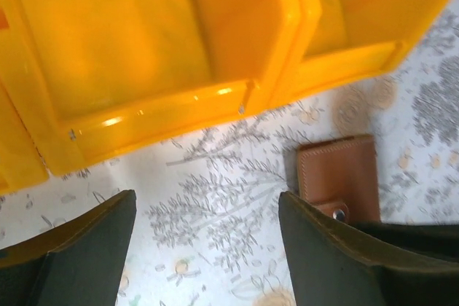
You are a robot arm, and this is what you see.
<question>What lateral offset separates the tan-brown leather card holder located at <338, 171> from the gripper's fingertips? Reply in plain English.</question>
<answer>Centering the tool tip on the tan-brown leather card holder located at <338, 171> calls for a sideways translation of 9.5 centimetres right.</answer>
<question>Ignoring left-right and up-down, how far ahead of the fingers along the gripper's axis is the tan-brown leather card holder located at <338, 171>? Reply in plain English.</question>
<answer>Depth-wise, along the approach, the tan-brown leather card holder located at <338, 171> lies in front of the fingers by 5.8 centimetres.</answer>
